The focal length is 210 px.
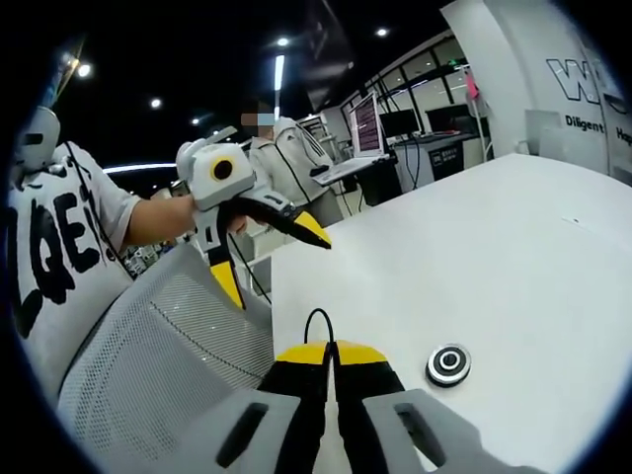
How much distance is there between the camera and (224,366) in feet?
0.662

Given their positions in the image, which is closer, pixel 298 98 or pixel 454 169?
pixel 454 169

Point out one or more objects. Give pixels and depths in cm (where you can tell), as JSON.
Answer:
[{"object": "ring", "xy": [318, 324]}, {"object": "wheel", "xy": [449, 364], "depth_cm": 13.7}, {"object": "grey mesh chair", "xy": [169, 346]}]

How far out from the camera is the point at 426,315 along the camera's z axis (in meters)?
0.219

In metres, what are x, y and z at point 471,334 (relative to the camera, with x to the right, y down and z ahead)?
(0.155, 0.098, 0.168)

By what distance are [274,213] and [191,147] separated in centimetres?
13.2

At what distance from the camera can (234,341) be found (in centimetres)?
24.8

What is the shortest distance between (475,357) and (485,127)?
2620mm

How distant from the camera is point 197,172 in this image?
0.181 meters

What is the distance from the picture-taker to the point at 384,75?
322.3 cm

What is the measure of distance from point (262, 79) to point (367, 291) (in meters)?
3.777

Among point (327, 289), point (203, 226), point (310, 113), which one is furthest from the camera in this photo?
point (310, 113)

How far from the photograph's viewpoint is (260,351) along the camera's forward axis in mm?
269

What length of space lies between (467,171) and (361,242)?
1.759ft

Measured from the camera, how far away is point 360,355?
3.28 inches

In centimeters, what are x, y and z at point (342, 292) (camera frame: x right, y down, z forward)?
(2.5, 7.8, 31.8)

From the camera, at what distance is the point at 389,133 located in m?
2.203

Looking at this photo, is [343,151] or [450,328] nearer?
[450,328]
